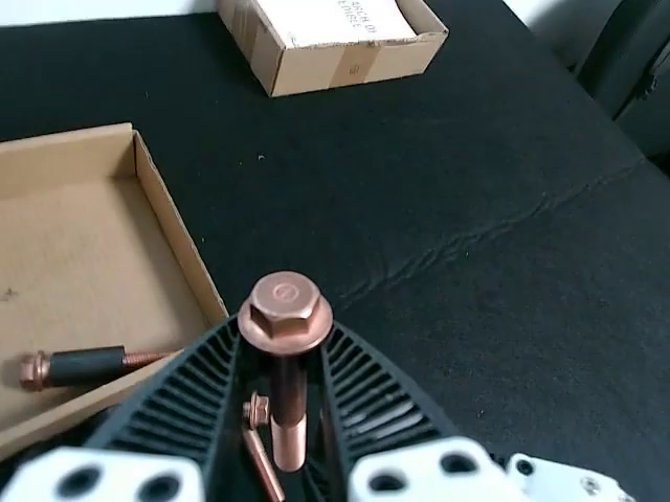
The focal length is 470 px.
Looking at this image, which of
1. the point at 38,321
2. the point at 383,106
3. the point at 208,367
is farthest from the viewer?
the point at 383,106

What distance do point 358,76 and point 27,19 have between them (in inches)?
10.01

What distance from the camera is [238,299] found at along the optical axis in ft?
0.971

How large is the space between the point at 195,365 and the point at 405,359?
0.233 metres

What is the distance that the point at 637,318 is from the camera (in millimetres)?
401

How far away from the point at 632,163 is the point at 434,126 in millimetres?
244

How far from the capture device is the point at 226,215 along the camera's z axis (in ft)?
1.054

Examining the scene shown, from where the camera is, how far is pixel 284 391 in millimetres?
110

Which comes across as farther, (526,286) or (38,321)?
(526,286)

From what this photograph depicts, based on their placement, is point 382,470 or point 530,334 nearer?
point 382,470

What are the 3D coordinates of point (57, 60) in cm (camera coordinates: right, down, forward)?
(-18.7, -12.9, 33.5)

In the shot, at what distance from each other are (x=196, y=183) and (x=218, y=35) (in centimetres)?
15.4

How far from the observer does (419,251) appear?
361 millimetres

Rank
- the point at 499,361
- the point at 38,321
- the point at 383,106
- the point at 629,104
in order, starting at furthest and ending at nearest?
the point at 629,104 → the point at 383,106 → the point at 499,361 → the point at 38,321

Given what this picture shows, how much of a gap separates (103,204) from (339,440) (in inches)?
10.06

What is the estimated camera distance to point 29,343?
241mm

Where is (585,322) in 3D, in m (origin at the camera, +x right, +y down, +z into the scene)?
(0.208, 0.063, 0.380)

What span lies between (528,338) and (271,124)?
0.253 meters

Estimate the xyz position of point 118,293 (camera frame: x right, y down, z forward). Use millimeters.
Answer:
(-115, 28, 268)

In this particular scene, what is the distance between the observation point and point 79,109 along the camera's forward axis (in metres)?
0.321

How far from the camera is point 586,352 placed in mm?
365

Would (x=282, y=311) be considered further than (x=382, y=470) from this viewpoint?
Yes

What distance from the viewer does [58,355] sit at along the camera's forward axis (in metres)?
0.233
